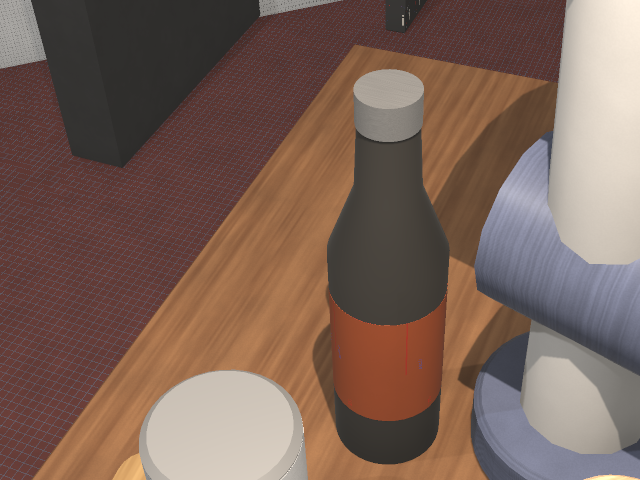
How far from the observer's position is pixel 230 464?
0.43 m

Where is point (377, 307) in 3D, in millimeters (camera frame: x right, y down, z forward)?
(27, 32, 469)

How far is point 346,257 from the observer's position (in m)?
0.46

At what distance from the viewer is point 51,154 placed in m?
2.32

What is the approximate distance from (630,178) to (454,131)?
0.40 metres

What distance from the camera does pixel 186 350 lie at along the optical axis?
0.62 meters

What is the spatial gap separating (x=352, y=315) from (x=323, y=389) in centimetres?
12.7

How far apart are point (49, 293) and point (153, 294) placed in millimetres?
211

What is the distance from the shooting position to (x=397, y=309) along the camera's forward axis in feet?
1.54

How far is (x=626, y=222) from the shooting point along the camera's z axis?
1.316 ft

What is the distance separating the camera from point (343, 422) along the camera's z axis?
0.55m

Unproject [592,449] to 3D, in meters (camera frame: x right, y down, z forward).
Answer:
(0.140, 0.108, 0.510)

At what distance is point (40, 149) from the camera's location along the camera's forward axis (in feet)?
7.66

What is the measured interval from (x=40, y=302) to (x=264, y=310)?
141.4 centimetres

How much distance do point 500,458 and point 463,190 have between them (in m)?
0.26

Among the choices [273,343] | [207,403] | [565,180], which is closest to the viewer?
[565,180]

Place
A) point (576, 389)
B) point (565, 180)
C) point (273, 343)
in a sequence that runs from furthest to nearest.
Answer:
point (273, 343), point (576, 389), point (565, 180)

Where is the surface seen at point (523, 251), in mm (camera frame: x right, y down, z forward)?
(91, 5, 443)

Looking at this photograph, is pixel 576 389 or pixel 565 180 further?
pixel 576 389

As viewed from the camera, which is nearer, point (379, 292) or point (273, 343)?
point (379, 292)

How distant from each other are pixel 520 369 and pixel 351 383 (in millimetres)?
103

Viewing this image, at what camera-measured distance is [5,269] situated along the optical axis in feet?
6.67
